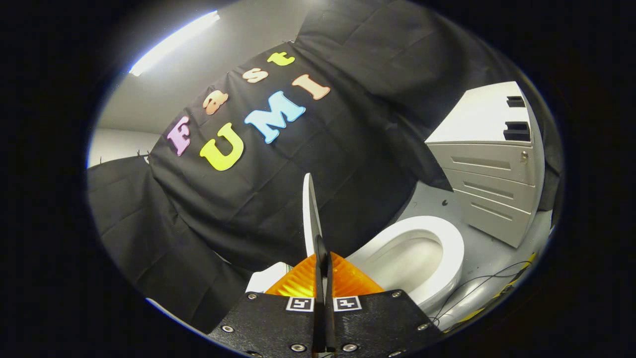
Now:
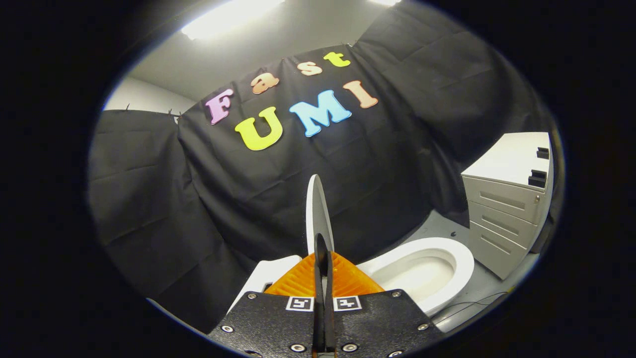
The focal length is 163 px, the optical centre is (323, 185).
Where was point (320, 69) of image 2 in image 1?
[265, 73]
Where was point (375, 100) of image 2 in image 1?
[327, 89]
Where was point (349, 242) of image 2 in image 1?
[340, 233]
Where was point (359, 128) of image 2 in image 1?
[317, 120]
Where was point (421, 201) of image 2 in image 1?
[402, 175]
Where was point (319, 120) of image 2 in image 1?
[275, 124]
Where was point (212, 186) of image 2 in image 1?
[197, 213]
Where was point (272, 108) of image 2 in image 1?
[228, 124]
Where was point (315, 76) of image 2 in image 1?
[262, 81]
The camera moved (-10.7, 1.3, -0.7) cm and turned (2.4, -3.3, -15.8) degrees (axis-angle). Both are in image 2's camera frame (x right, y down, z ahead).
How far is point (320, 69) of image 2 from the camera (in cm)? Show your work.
Same point in image 1: (265, 73)
Lens distortion: too large to triangulate
Estimated depth ~ 103.3 cm
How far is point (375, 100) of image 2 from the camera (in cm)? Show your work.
Same point in image 1: (327, 89)
Lens distortion: too large to triangulate
Estimated depth ~ 105.5 cm
